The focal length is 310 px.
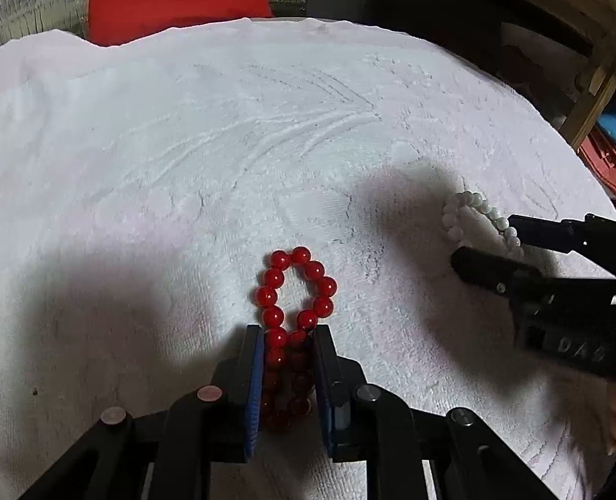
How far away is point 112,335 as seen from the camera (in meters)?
0.115

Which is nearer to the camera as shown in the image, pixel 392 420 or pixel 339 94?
pixel 392 420

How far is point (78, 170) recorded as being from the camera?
0.166 metres

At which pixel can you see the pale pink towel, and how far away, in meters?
(131, 191), 0.159 meters

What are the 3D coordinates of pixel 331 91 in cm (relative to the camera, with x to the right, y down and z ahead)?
(2.3, -14.1, 25.2)

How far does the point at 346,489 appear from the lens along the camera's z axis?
0.094 metres

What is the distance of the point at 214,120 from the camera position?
0.673ft

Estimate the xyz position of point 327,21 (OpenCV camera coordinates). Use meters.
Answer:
(0.042, -0.398, 0.439)

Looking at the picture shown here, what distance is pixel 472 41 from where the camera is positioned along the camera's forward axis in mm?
625

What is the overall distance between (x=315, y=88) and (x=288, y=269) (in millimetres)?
187

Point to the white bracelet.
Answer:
[476, 215]

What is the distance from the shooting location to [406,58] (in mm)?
358

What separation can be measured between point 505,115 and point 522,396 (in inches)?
13.66

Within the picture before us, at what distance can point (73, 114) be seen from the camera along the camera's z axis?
0.209 metres

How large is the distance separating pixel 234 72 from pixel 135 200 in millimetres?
180

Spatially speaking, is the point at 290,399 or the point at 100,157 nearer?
the point at 290,399

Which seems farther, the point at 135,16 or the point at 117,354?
the point at 135,16

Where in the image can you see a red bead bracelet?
[296, 298]

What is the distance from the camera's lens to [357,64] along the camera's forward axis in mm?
309

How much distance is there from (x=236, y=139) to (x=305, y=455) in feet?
0.597
